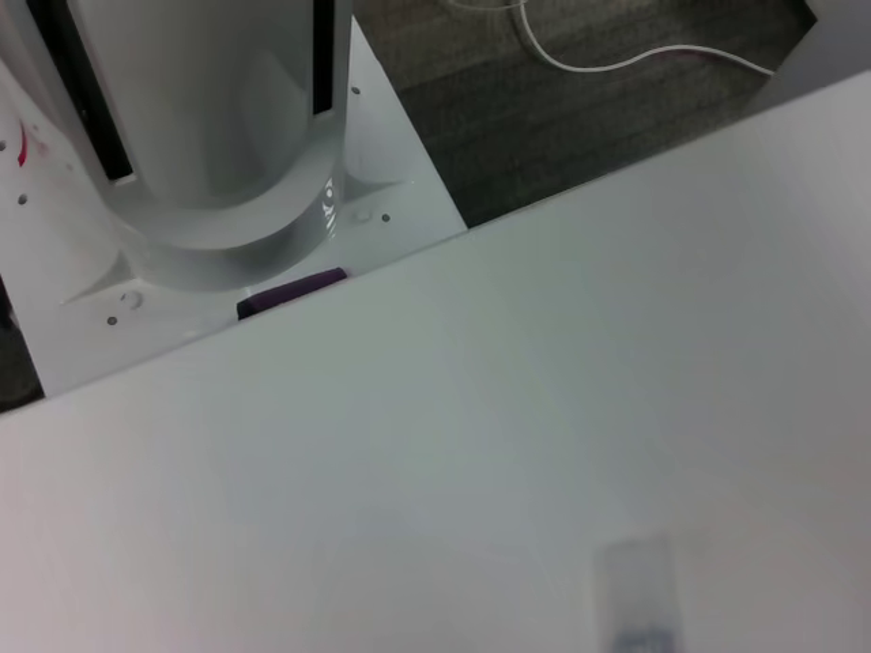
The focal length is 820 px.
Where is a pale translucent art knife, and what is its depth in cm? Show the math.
Location: (638, 593)
Edge pixels: (596, 601), (675, 593)
Apparent size = sqrt((675 - 596)^2 + (601 - 593)^2) = 79 px
True size: about 1.9 cm
Distance from the camera = focal length * true size / apparent size = 820 * 1.9 / 79 = 19.7 cm
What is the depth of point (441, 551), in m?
0.192
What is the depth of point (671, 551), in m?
0.199
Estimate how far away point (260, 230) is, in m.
0.657
